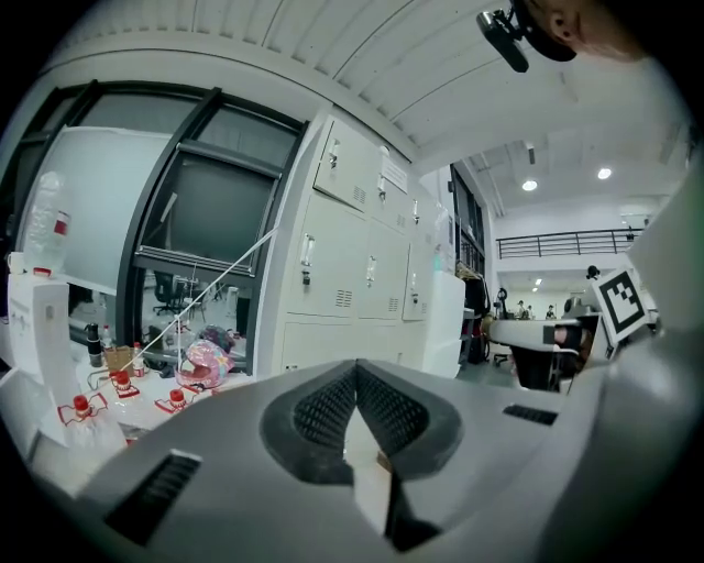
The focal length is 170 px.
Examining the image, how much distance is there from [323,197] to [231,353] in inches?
52.16

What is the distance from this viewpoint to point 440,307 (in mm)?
1025

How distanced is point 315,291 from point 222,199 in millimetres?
1115

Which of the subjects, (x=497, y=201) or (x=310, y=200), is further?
(x=497, y=201)

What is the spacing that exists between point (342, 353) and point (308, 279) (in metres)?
0.331

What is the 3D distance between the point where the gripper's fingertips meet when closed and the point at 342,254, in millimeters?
556

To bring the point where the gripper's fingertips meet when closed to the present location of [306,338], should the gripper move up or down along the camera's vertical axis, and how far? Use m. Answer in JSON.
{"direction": "down", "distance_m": 0.153}

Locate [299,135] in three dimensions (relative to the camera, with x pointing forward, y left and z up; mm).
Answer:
(1292, 518, 1410)

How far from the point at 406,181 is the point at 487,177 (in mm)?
5257

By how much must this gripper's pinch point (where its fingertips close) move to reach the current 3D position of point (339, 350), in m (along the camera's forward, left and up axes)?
(0.516, 0.060, -0.229)

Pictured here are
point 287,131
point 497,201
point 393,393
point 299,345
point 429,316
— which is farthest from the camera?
point 497,201

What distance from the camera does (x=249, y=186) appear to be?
1.065m

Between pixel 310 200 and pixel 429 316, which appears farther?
pixel 429 316

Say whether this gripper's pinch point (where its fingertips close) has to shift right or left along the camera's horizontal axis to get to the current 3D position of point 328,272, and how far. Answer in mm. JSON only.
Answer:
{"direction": "left", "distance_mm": 97}

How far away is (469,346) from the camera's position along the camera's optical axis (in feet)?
5.860

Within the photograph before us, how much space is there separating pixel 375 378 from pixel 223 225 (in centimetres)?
138.0

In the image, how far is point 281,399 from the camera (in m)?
0.058

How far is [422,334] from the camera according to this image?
0.986m

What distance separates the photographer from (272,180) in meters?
1.159

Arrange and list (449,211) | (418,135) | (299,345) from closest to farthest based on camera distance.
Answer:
(299,345) → (418,135) → (449,211)

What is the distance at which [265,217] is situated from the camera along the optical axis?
3.611 ft

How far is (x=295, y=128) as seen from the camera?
4.212 feet

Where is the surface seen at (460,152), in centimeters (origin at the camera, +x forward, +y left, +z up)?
(132.2, -114.3, 134.8)

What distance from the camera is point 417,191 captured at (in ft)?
3.245

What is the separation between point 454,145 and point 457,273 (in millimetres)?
1815

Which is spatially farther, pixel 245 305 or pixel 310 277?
pixel 245 305

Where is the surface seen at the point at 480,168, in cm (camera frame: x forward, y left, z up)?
(354.3, -366.0, 317.2)
